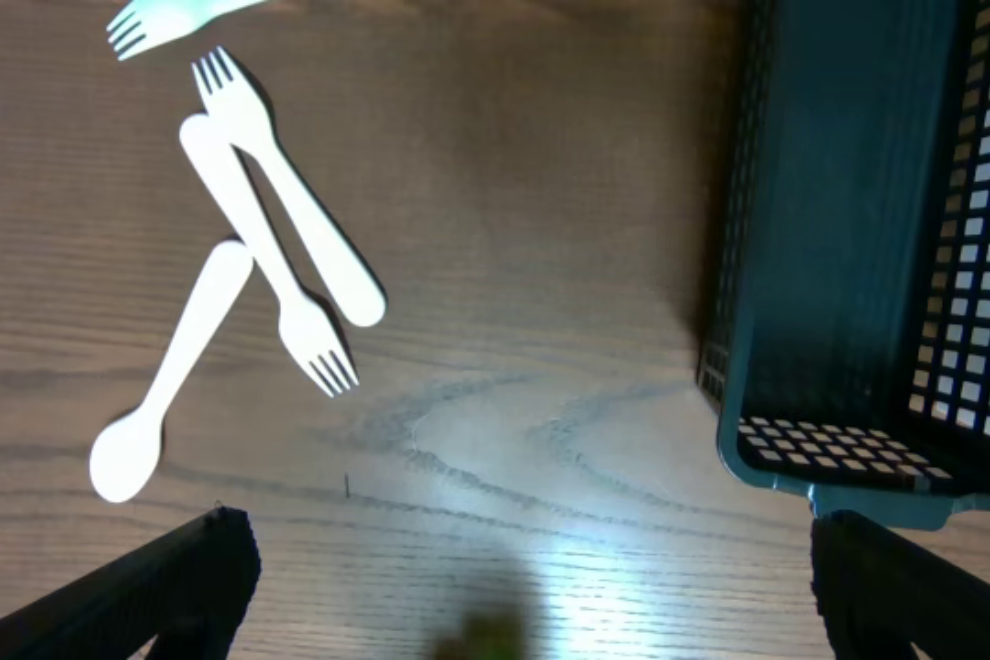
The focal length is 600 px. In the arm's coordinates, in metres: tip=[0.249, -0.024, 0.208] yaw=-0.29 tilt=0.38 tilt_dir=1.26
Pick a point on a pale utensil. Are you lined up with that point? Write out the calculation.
Pale utensil: at (127, 448)
Where the gripper would land: (520, 363)
Offset right in the image ≈ -0.215 m
Offset up in the image ≈ -0.049 m
Image right, in the arm's axes = (cos(yaw), sin(yaw)) = (cos(-0.29), sin(-0.29)) = (0.958, -0.286)
Image up, in the arm's axes = (-sin(yaw), cos(yaw)) = (0.286, 0.958)
Move = offset right × image right + offset up × image up = -0.215 × (0.958, -0.286) + (-0.049) × (0.286, 0.958) = (-0.220, 0.015) m
New position = tip + move = (0.249, -0.024) + (-0.220, 0.015) = (0.029, -0.009) m
Length of the move = √((-0.220)² + 0.015²) = 0.221 m
Lined up (within 0.02 m)? 0.221 ≥ 0.02, so no
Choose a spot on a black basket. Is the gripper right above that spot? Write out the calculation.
Black basket: at (921, 125)
Where the gripper would land: (520, 363)
Offset right in the image ≈ 0.202 m
Offset up in the image ≈ 0.125 m
Image right, in the arm's axes = (cos(yaw), sin(yaw)) = (cos(-0.29), sin(-0.29)) = (0.958, -0.286)
Image up, in the arm's axes = (-sin(yaw), cos(yaw)) = (0.286, 0.958)
Move = offset right × image right + offset up × image up = 0.202 × (0.958, -0.286) + 0.125 × (0.286, 0.958) = (0.229, 0.062) m
New position = tip + move = (0.249, -0.024) + (0.229, 0.062) = (0.478, 0.038) m
Length of the move = √(0.229² + 0.062²) = 0.237 m
Lined up (within 0.02 m)? 0.237 ≥ 0.02, so no
